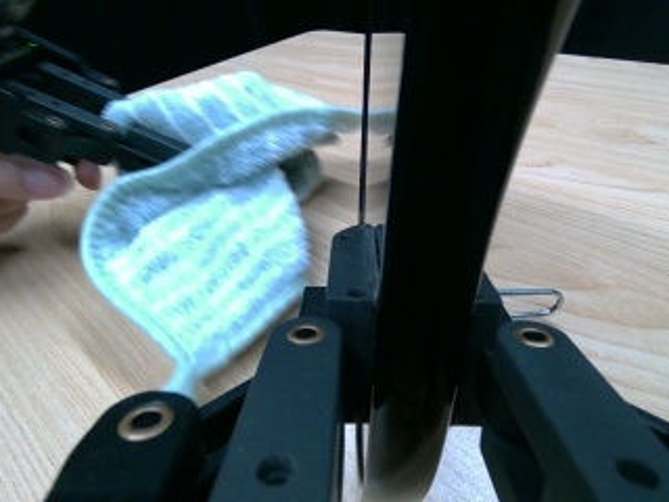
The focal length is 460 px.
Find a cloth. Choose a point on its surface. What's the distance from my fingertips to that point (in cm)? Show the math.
Where the fingertips would meet: at (392, 277), depth: about 11.2 cm
Cloth: at (195, 239), depth: about 20.2 cm
Ahead = object depth - fingertip depth = 20.2 - 11.2 = 9.0 cm
Right of the fingertips: about -8.1 cm
Down from the fingertips: about -1.2 cm
Straight-line distance = sqrt(ahead^2 + right^2 + down^2) = sqrt(9.0^2 + (-8.1)^2 + (-1.2)^2) = 12.2 cm
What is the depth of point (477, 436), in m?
0.154
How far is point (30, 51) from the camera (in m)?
0.219
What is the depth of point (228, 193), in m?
0.217
